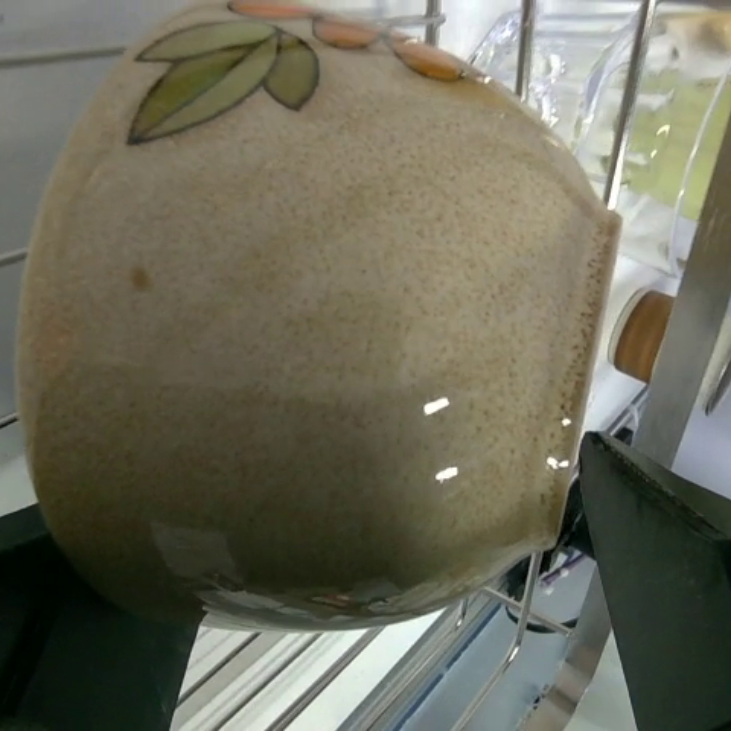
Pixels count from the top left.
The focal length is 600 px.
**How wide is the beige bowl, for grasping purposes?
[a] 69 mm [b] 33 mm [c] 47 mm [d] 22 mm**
a

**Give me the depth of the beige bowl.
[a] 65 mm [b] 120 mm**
a

